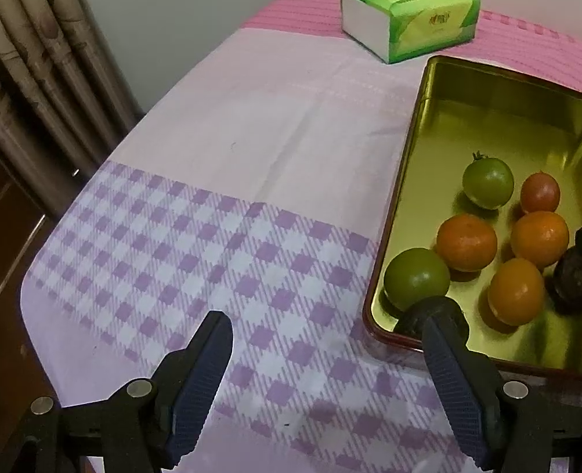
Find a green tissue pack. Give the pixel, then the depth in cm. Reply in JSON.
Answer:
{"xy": [412, 14], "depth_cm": 28.2}

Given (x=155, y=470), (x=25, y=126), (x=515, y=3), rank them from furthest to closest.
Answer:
(x=25, y=126)
(x=515, y=3)
(x=155, y=470)

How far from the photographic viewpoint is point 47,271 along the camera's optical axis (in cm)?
26.0

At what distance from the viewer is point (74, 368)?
0.694 ft

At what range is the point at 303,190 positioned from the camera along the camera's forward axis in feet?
0.837

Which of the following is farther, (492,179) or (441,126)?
(441,126)

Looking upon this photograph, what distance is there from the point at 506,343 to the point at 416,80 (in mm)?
252

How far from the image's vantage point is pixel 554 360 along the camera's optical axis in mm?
163

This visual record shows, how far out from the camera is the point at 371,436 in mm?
164

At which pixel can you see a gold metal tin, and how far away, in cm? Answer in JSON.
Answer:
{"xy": [526, 103], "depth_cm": 24.5}

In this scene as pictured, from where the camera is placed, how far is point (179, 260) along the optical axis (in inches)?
9.62

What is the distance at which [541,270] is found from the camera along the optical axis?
7.36 inches

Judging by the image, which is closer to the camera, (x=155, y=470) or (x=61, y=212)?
(x=155, y=470)

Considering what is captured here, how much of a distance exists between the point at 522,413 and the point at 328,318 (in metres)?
0.148

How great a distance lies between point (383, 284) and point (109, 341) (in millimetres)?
187

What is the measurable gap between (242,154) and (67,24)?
0.868 metres

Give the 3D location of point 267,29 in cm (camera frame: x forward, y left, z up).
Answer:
(40.1, 3.6, 26.3)

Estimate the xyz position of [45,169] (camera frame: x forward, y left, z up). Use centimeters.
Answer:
(84.3, 71.7, 18.2)

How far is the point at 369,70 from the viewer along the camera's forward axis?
0.322 metres
